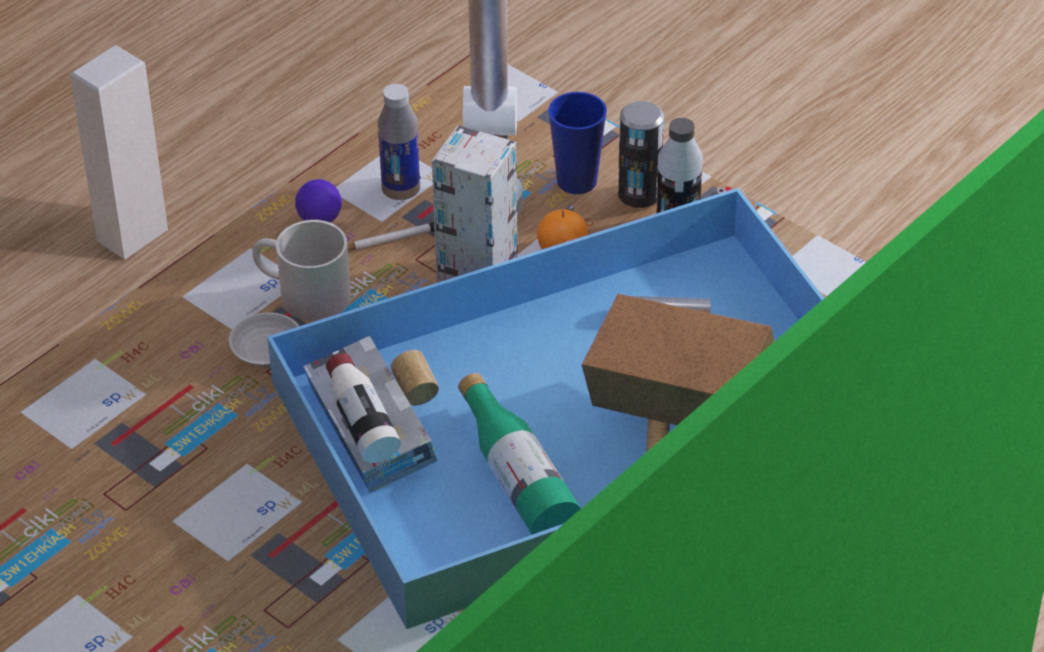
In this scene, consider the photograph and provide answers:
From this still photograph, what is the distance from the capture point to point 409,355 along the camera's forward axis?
299.8 centimetres

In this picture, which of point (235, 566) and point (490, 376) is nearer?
point (235, 566)

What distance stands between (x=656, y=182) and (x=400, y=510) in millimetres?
583

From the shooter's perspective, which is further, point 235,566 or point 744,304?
point 744,304

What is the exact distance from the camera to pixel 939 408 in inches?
108.37

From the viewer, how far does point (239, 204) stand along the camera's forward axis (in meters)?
4.682

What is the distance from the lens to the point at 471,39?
121.38 inches

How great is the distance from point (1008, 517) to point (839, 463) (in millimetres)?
548

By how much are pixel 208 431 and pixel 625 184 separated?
2.003ft

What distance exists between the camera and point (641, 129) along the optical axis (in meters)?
3.183

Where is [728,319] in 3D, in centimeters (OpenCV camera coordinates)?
(22.8, -0.7, 294.5)

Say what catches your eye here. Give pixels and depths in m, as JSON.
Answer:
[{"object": "can", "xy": [639, 153], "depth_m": 3.210}, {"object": "ball", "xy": [318, 200], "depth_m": 3.220}]

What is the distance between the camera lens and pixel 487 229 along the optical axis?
3.073m

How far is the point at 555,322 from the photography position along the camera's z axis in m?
3.132

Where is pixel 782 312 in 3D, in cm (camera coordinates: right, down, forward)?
(30.6, -1.6, 314.0)

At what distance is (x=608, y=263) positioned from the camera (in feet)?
10.409

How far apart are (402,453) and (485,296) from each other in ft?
0.912
